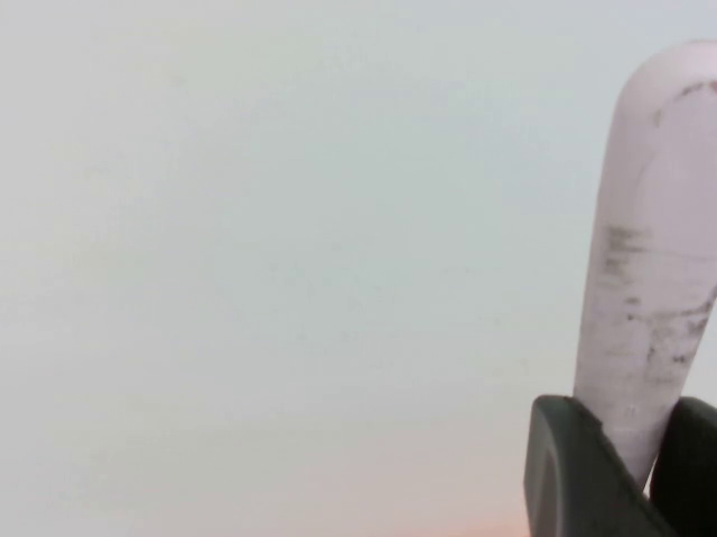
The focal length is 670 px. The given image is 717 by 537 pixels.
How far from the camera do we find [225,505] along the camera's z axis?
1.014ft

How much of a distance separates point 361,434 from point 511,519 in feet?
0.307

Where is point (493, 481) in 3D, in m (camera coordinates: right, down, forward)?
(0.069, 0.101, 0.336)

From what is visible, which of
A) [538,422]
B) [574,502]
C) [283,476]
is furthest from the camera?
[283,476]

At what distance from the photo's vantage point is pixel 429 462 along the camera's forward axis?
1.065ft

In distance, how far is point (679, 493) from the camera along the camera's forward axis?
0.104m

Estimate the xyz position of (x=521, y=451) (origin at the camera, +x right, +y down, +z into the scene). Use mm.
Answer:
(83, 87, 338)

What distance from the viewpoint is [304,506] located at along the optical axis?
1.041 ft

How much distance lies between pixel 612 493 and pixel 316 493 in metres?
0.254

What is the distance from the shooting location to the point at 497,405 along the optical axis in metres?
0.333

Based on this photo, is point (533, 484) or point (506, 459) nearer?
point (533, 484)

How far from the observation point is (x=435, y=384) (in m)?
0.324

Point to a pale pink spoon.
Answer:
[655, 281]

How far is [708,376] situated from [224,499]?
0.871 ft

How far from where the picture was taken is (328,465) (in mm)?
317

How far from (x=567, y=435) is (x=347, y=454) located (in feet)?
0.768

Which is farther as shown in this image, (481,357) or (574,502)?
(481,357)

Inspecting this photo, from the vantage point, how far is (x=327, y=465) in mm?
316
